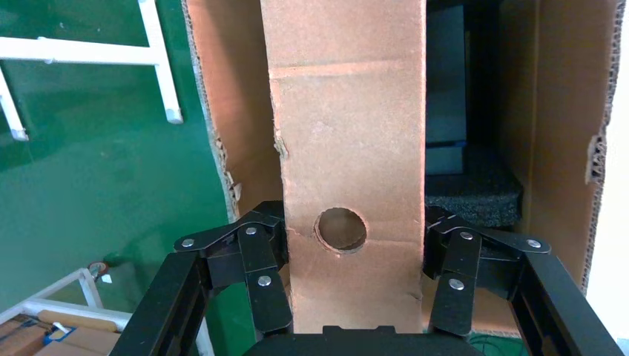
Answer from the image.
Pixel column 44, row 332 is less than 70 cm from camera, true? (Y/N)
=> N
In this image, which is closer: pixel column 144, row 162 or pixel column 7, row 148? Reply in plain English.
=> Going with pixel column 144, row 162.
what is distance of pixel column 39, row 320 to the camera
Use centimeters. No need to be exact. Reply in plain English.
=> Approximately 131 cm.
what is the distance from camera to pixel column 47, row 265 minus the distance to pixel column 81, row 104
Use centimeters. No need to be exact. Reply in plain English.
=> Something like 54 cm.
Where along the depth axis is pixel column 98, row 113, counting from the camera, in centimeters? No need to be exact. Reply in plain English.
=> 141 cm or so.
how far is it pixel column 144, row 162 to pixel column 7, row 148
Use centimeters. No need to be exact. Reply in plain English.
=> Best guess: 89 cm.
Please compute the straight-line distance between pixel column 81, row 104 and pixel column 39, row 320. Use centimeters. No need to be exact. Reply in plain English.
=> I'd say 93 cm.
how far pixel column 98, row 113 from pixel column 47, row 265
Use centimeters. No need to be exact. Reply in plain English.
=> Close to 120 cm.
